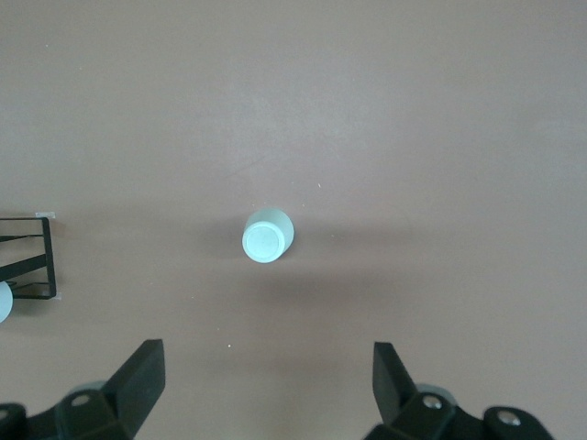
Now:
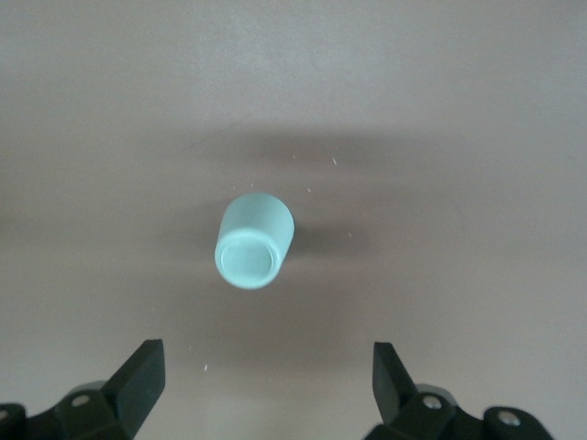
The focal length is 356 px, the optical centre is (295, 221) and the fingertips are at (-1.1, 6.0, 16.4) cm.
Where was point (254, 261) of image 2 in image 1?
[267, 243]
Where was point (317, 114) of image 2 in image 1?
[307, 155]
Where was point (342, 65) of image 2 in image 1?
[321, 125]
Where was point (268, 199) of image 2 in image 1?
[276, 210]
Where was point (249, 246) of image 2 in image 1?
[265, 233]
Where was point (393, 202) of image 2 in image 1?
[361, 212]
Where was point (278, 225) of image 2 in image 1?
[284, 225]
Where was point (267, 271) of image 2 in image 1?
[275, 251]
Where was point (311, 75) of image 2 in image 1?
[302, 132]
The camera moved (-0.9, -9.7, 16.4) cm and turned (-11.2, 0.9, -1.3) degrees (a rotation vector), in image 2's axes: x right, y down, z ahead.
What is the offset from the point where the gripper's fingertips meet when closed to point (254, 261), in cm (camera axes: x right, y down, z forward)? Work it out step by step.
Match in image 1: (267, 243)
Lens distortion: small
Without the rotation = (267, 243) rotated by (11.2, -0.9, 1.3) degrees = (261, 172)
Parallax in y = 172 - 261 = -89 px
Pixels from centre = 172 - 221 = -49 px
Depth = (focal length · move down - pixels from centre · move ahead) / parallax = (356 · (-9.7) - (-49) · 16.4) / (-89) = (-3453.2 - (-803.6)) / (-89) = -2649.6 / (-89) = 29.8 cm
Right of the camera = (x - centre x) · depth / focal length = (254 - 295) · 29.8 / 356 = -3.4 cm
Down from the camera = (y - centre y) · depth / focal length = (261 - 221) · 29.8 / 356 = 3.3 cm
From the fingertips = (right, down, depth) - fingertips = (-3.4, 3.3, 29.8) - (-1.1, 6.0, 16.4) = (-2.3, -2.7, 13.4) cm
Between the fingers? no
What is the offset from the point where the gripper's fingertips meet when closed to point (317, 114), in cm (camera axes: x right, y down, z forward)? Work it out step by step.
Match in image 1: (307, 155)
Lens distortion: small
Without the rotation = (307, 155) rotated by (11.2, -0.9, 1.3) degrees = (304, 80)
Parallax in y = 80 - 114 = -34 px
Pixels from centre = 80 - 221 = -141 px
Depth = (focal length · move down - pixels from centre · move ahead) / parallax = (356 · (-9.7) - (-141) · 16.4) / (-34) = (-3453.2 - (-2312.4)) / (-34) = -1140.8 / (-34) = 33.6 cm
Right of the camera = (x - centre x) · depth / focal length = (317 - 295) · 33.6 / 356 = 2.1 cm
Down from the camera = (y - centre y) · depth / focal length = (114 - 221) · 33.6 / 356 = -10.1 cm
From the fingertips = (right, down, depth) - fingertips = (2.1, -10.1, 33.6) - (-1.1, 6.0, 16.4) = (3.2, -16.1, 17.2) cm
Between the fingers? no
